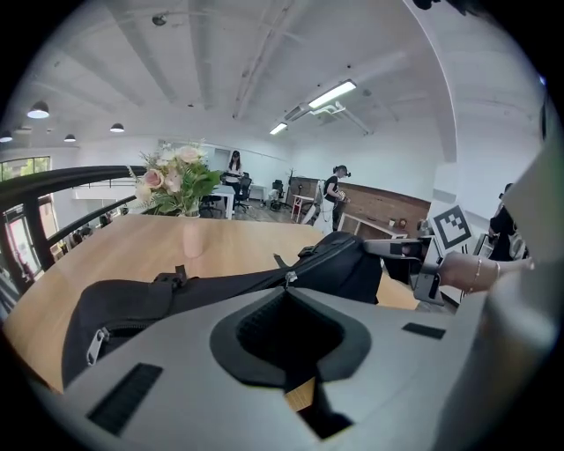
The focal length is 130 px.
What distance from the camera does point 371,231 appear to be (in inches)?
105.64

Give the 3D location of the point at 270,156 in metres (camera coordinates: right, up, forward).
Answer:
(-0.450, 2.883, 5.342)

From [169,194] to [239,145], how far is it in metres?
5.795

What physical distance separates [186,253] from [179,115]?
6148 mm

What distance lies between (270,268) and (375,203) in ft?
10.299

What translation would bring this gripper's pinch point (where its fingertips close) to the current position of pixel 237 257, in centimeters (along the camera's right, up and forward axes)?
(-15.4, -6.1, 31.1)

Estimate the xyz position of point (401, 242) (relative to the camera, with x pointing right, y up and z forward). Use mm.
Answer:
(195, -32, 172)

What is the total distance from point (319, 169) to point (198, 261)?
4479mm

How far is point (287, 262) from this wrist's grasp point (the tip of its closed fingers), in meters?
0.353

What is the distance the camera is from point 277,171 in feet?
18.100

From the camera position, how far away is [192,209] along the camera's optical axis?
286mm

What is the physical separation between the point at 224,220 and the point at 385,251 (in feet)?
2.370

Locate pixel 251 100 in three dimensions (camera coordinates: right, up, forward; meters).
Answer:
(-0.940, 3.869, 3.250)

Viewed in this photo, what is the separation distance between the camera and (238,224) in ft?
2.326

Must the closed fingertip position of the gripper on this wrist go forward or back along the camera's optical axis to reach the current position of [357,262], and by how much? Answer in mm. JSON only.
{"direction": "forward", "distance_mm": 93}

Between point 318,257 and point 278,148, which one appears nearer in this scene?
point 318,257

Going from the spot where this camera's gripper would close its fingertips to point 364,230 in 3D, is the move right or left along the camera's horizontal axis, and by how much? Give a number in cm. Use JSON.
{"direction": "right", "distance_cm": 195.1}

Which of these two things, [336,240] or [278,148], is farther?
[278,148]

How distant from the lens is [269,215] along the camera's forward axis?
404.4cm

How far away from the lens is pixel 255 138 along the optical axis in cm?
495.5

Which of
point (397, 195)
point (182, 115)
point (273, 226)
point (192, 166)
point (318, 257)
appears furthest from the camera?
point (182, 115)

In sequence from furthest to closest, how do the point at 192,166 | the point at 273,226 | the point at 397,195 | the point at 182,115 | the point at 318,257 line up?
the point at 182,115 > the point at 397,195 > the point at 273,226 > the point at 192,166 > the point at 318,257

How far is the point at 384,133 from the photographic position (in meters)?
2.226

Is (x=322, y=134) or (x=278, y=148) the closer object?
(x=322, y=134)

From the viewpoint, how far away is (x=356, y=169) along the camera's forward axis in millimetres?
2977

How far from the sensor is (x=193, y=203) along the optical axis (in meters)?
0.294

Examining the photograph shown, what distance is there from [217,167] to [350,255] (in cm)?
597.4
